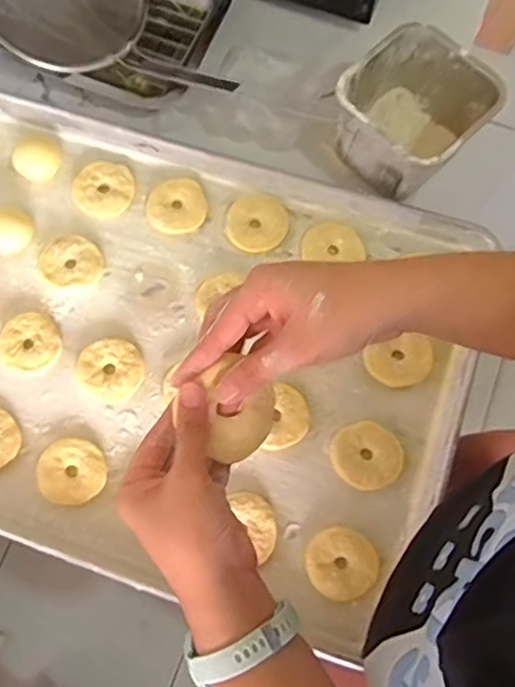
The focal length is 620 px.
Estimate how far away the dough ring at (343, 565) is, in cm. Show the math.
Edges: (342, 526), (342, 603)
Physical size ≈ 6.6 cm
Size in the image = 603 - 526 = 77 px
Depth = focal length · physical size / size in the image = 620 · 6.6 / 77 = 53.1 cm
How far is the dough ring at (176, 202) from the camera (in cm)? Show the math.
Edges: (145, 206), (208, 206)
Physical size ≈ 6.3 cm
Size in the image = 208 - 145 = 63 px
Depth = focal length · physical size / size in the image = 620 · 6.3 / 63 = 62.0 cm
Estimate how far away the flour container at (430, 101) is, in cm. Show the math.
Edges: (346, 167), (467, 49)
Physical size ≈ 16.3 cm
Size in the image = √((467 - 346)² + (167 - 49)²) = 169 px
Depth = focal length · physical size / size in the image = 620 · 16.3 / 169 = 59.8 cm
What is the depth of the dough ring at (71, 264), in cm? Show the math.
Edges: (37, 261), (104, 261)
Physical size ≈ 6.5 cm
Size in the image = 104 - 37 = 67 px
Depth = focal length · physical size / size in the image = 620 · 6.5 / 67 = 60.1 cm
